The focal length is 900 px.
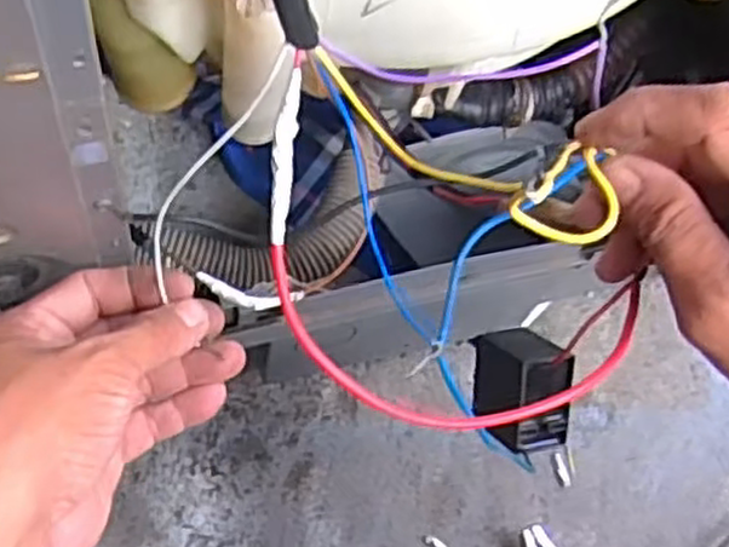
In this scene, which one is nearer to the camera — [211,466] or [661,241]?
[661,241]

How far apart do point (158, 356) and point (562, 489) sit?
15.95 inches

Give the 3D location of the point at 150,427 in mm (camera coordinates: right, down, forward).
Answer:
(-91, 66, 370)

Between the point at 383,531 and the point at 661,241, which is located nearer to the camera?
the point at 661,241

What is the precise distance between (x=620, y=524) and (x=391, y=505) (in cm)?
15.9

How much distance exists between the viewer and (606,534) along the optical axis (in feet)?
2.11

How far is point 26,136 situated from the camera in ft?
0.95

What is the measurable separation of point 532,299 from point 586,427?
0.10 meters

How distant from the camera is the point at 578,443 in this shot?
0.67 meters

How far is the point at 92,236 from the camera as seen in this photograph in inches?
13.97

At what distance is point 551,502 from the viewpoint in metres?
0.65

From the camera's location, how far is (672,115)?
0.30 metres

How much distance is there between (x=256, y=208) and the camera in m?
0.73

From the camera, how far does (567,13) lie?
46.0 cm

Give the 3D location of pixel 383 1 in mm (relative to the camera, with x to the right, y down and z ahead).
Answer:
(7, -119, 410)

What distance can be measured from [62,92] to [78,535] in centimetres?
15.4

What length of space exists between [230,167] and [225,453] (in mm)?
238

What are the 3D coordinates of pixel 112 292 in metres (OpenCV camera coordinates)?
(-0.105, 0.008, 0.365)

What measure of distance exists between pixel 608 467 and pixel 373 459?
0.17 meters

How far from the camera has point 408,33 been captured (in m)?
0.44
